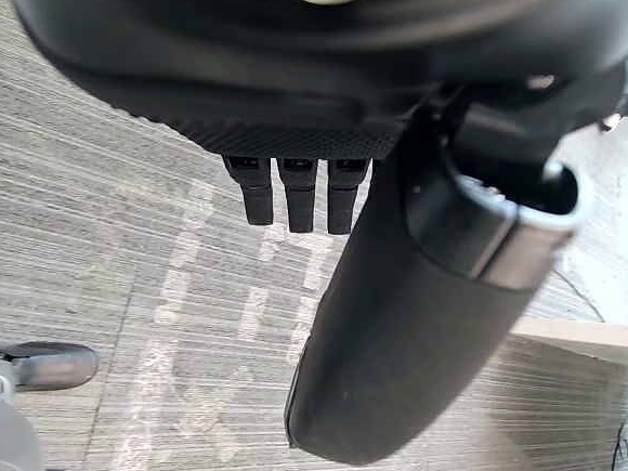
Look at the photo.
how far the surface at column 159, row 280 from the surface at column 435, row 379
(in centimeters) Around 61.0 centimeters.
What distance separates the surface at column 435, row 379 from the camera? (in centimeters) Around 5.9 centimeters.
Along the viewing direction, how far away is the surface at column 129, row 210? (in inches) Around 22.3 inches.
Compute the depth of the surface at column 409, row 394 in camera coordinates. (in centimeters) Around 6.1 centimeters.
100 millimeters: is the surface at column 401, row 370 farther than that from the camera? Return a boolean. False
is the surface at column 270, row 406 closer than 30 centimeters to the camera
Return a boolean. False
